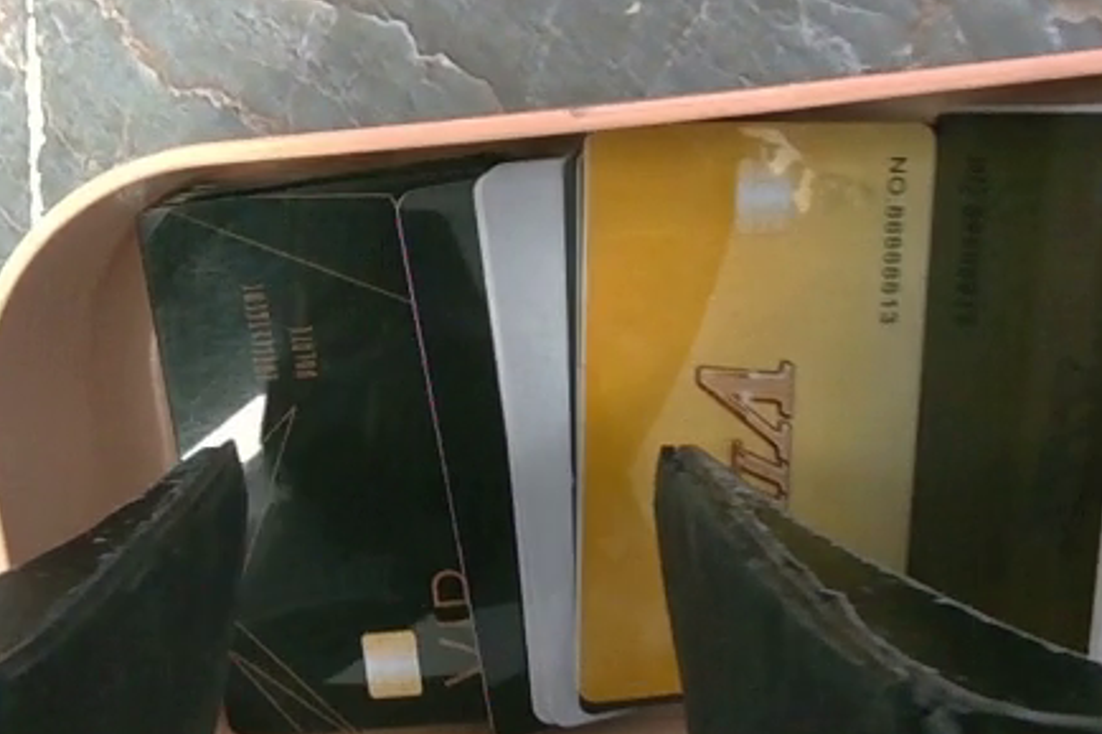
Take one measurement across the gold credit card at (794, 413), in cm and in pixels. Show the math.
Real span ≈ 4.7 cm
Edge pixels: (582, 413), (915, 413)
Span in the image = 915 - 582 = 333 px
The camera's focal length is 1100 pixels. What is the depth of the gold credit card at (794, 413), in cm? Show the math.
Depth = focal length · real span / span in the image = 1100 · 4.7 / 333 = 15.5 cm
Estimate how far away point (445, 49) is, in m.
0.171
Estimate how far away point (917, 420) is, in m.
0.155
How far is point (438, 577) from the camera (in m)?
0.165
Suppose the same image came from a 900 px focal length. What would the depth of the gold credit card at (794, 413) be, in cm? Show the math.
Depth = focal length · real span / span in the image = 900 · 4.7 / 333 = 12.7 cm
